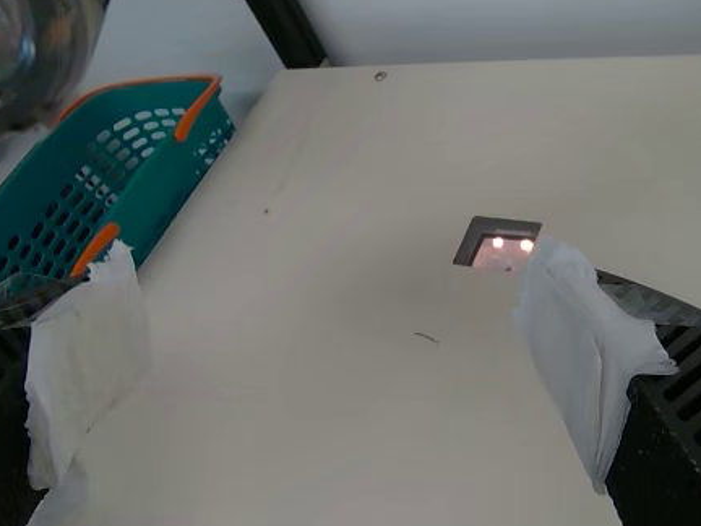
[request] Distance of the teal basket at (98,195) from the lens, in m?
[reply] 0.928 m
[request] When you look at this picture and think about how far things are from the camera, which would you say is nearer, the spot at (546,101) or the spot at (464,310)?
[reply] The spot at (464,310)
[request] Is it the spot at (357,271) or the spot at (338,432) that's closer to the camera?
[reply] The spot at (338,432)
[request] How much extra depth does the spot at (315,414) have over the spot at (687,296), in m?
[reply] 0.075 m
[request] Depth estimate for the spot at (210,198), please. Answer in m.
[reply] 0.732 m
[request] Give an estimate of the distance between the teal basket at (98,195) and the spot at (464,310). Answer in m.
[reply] 0.639 m
